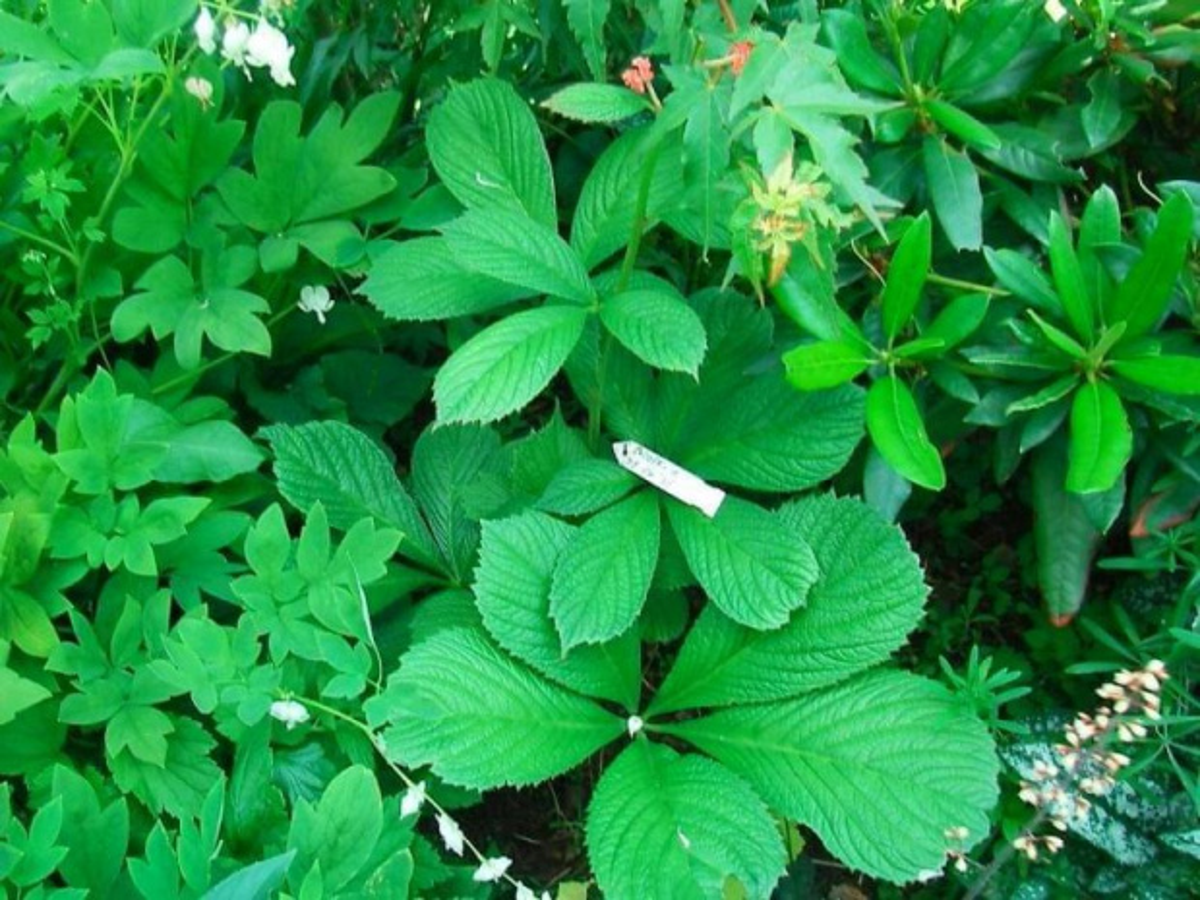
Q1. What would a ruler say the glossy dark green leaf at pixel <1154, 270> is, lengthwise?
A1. Somewhere around 12 cm.

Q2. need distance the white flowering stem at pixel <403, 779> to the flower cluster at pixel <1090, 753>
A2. My estimate is 51 cm.

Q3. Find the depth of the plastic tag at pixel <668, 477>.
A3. That's 159 cm.

